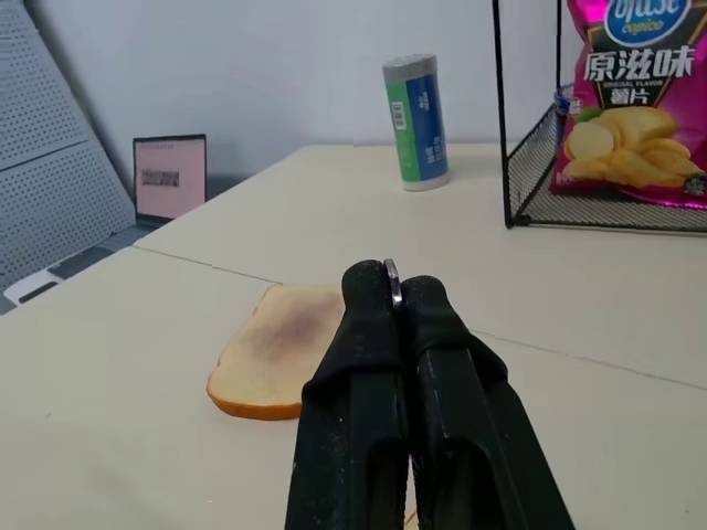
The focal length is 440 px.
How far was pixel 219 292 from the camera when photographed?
434 mm

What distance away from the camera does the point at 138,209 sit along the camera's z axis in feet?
3.785

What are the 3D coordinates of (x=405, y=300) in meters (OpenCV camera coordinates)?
(0.012, 0.007, 0.090)

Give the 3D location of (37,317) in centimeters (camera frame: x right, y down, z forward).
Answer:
(-35.1, 5.9, 48.5)

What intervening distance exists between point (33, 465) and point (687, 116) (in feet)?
1.720

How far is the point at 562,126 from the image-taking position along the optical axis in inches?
17.33

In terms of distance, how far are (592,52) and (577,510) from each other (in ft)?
1.085

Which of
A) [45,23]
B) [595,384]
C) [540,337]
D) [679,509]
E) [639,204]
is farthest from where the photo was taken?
[45,23]

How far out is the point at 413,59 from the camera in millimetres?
471

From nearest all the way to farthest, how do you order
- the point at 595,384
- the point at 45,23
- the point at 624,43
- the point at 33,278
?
the point at 595,384 → the point at 624,43 → the point at 33,278 → the point at 45,23

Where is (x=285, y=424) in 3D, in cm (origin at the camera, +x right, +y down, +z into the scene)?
(-3.9, 9.8, 26.6)

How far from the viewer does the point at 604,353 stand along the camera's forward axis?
25.6 centimetres

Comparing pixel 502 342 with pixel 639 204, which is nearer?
pixel 502 342

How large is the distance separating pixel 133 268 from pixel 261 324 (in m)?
0.278

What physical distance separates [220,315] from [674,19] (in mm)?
422

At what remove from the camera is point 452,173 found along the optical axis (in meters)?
0.562

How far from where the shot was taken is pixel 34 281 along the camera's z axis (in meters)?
1.000

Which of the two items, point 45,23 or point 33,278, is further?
point 45,23

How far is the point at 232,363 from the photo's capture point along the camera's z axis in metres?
0.311

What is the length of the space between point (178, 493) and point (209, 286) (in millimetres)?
238

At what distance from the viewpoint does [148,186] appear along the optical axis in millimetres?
1116

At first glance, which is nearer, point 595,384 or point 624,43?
point 595,384

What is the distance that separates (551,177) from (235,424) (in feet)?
1.207
